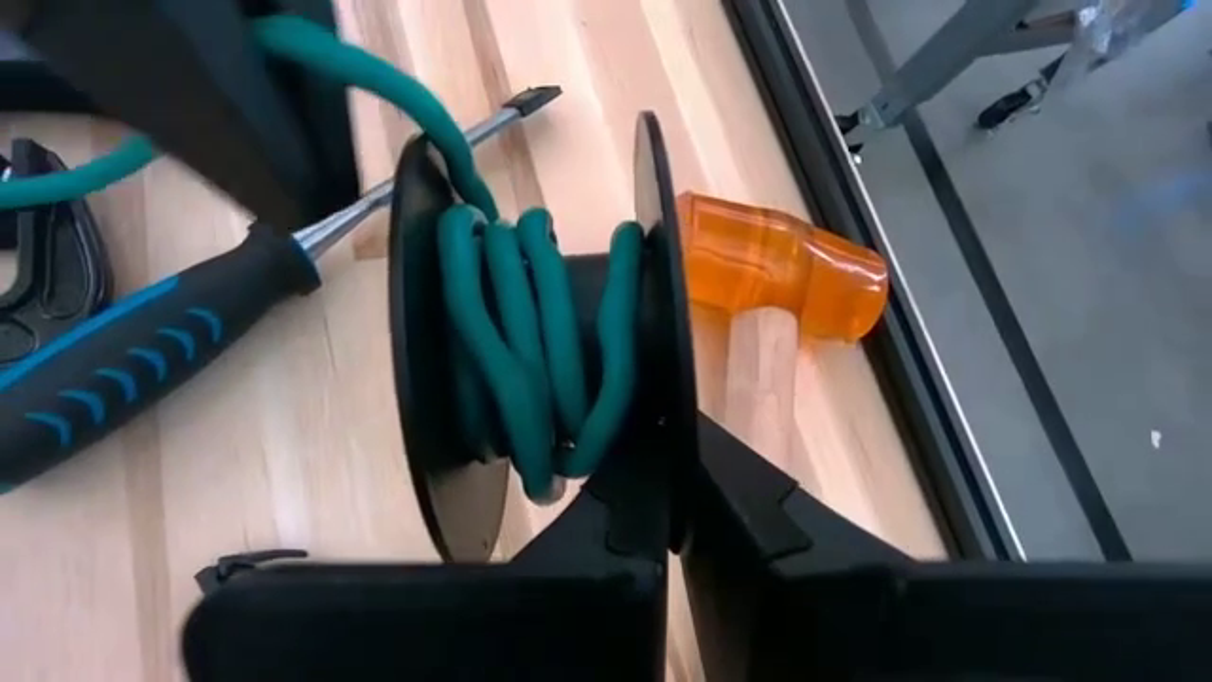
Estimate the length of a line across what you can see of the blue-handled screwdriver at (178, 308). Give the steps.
Actual size ≈ 3.1 cm
Endpoints: (161, 280), (211, 361)
Size in the image = √((211 − 161)² + (361 − 280)²) = 95 px
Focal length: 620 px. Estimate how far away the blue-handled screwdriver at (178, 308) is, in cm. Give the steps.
Depth = focal length × actual size ÷ size in the image = 620 × 3.1 ÷ 95 = 20.2 cm
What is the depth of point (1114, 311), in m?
1.524
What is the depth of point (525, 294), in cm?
9.9
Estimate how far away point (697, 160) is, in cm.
32.1
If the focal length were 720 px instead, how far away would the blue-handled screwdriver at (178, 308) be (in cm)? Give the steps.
Depth = focal length × actual size ÷ size in the image = 720 × 3.1 ÷ 95 = 23.5 cm
